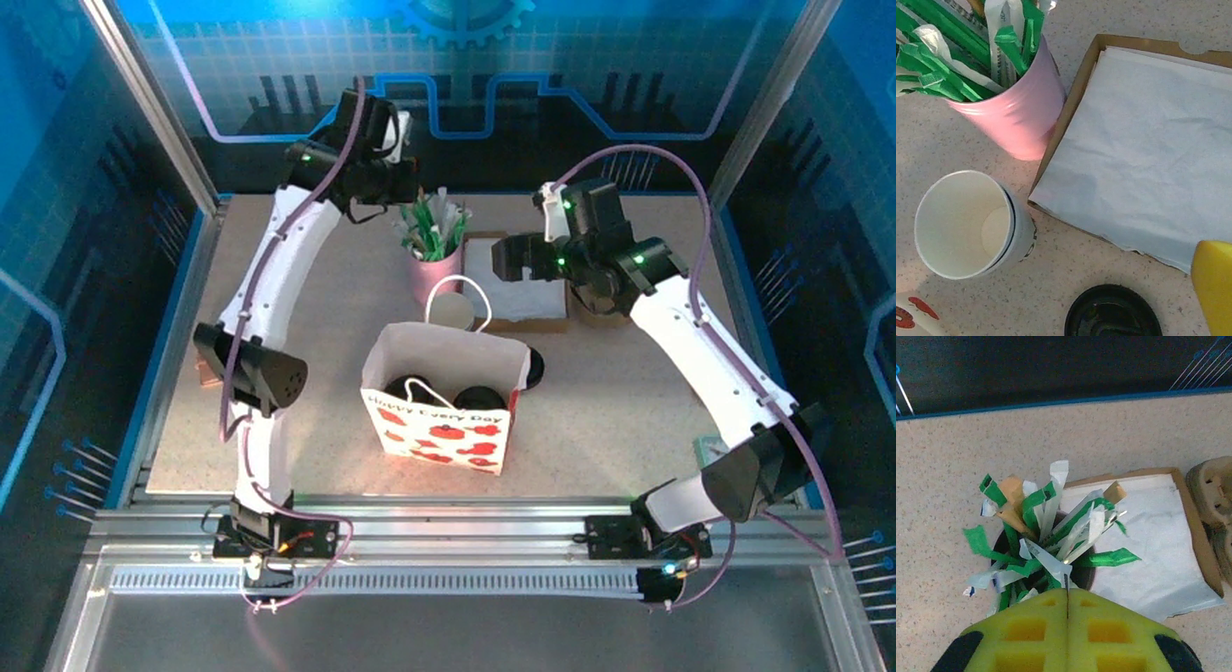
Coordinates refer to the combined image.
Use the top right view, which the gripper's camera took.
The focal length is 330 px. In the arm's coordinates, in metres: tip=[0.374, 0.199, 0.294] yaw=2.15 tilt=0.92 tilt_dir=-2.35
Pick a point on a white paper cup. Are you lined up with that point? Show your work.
White paper cup: pixel (972, 224)
Going straight down, the gripper lands at: (1111, 278)
Error right in the image ≈ -0.138 m
Error up in the image ≈ 0.054 m
Image right, in the arm's axes = (cos(yaw), sin(yaw)) = (cos(2.15), sin(2.15)) = (-0.547, 0.837)
Image up, in the arm's axes = (-sin(yaw), cos(yaw)) = (-0.837, -0.547)
Move = error right × image right + error up × image up = -0.138 × (-0.547, 0.837) + 0.054 × (-0.837, -0.547) = (0.030, -0.145) m
Goal = tip + move = (0.374, 0.199) + (0.030, -0.145) = (0.404, 0.054) m
Length of the move = √(0.030² + (-0.145)²) = 0.148 m
Lined up (within 0.02 m)? 0.148 ≥ 0.02, so no
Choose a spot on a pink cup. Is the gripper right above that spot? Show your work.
Pink cup: pixel (1016, 113)
Going straight down, the gripper lands at: (1111, 278)
Error right in the image ≈ -0.062 m
Error up in the image ≈ 0.137 m
Image right, in the arm's axes = (cos(yaw), sin(yaw)) = (cos(2.15), sin(2.15)) = (-0.547, 0.837)
Image up, in the arm's axes = (-sin(yaw), cos(yaw)) = (-0.837, -0.547)
Move = error right × image right + error up × image up = -0.062 × (-0.547, 0.837) + 0.137 × (-0.837, -0.547) = (-0.081, -0.127) m
Goal = tip + move = (0.374, 0.199) + (-0.081, -0.127) = (0.293, 0.072) m
Length of the move = √((-0.081)² + (-0.127)²) = 0.151 m
Lined up (within 0.02 m)? 0.151 ≥ 0.02, so no
